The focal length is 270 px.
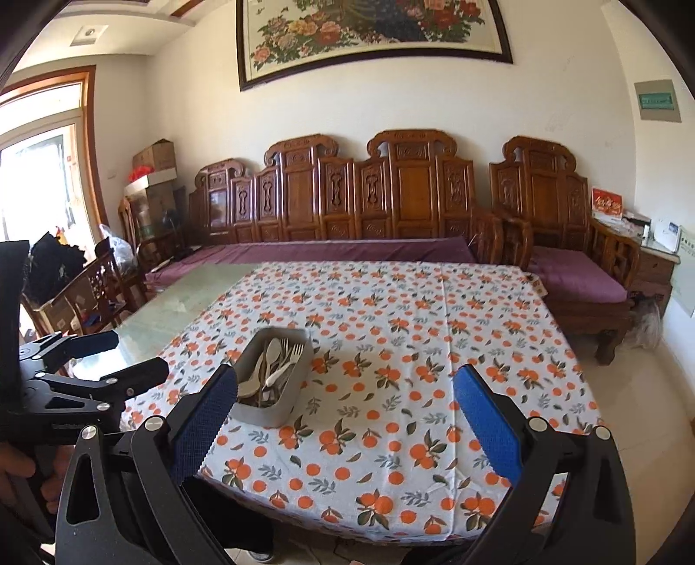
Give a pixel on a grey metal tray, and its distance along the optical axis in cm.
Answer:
(300,370), 46.0 cm

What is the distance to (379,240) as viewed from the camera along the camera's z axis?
1477 millimetres

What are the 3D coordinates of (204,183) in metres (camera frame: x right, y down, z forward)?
(-1.114, -0.865, 1.766)

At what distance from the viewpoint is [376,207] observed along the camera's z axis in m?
1.477

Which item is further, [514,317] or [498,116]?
[498,116]

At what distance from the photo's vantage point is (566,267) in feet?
3.071

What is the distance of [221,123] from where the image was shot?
1.545 meters

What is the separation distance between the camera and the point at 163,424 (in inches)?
2.55

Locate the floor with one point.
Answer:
(643,391)

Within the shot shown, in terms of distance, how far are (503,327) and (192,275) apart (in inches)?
45.91

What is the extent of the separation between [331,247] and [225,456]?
4.044 feet

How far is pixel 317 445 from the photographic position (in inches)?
13.87

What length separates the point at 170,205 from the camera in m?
1.757

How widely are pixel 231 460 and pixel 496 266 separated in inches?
36.11

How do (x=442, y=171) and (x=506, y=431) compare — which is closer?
(x=506, y=431)

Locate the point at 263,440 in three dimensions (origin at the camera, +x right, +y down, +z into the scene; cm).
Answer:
(-13.0, 23.2, 36.1)

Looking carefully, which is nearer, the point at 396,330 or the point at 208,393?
the point at 208,393

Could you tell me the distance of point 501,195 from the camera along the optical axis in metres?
1.249

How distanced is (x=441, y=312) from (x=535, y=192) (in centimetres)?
118.6
